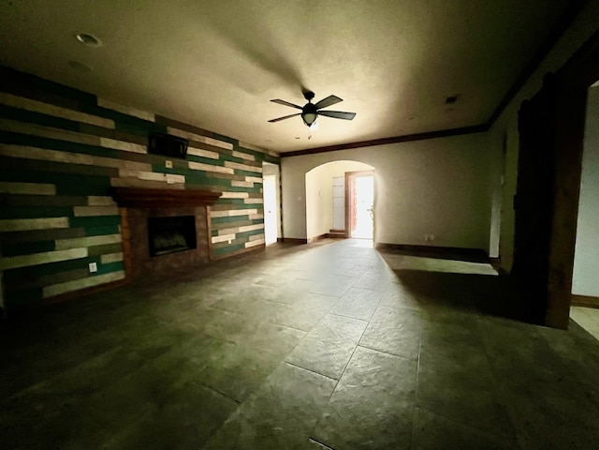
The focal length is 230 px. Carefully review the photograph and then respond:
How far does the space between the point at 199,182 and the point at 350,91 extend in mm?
3204

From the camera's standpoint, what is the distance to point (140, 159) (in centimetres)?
371

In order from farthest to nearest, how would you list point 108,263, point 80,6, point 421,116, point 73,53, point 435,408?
point 421,116 → point 108,263 → point 73,53 → point 80,6 → point 435,408

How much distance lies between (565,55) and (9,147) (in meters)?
5.51

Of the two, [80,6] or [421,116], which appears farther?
[421,116]

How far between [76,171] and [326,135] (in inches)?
173

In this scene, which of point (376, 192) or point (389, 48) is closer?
point (389, 48)

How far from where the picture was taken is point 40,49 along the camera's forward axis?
2.25 metres

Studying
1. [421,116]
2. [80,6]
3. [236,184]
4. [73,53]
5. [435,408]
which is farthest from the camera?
[236,184]

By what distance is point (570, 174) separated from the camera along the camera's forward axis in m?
1.92

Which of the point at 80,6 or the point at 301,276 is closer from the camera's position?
the point at 80,6

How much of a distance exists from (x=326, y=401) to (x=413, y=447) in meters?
0.45

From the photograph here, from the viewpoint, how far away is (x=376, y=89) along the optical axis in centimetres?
319

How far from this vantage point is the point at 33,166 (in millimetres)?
2688

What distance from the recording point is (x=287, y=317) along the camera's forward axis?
2354mm

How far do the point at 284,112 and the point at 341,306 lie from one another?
124 inches

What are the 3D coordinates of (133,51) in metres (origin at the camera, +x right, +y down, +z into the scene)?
(-1.64, -1.71, 2.29)

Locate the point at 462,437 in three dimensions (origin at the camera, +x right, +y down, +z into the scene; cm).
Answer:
(78, 101, 111)

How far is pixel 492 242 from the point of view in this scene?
4.36 m

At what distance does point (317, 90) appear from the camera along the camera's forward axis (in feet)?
10.4

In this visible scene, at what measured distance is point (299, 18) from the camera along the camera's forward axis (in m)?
1.93

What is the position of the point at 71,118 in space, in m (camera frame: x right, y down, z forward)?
(-2.91, -1.36, 2.98)

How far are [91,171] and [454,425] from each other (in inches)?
175
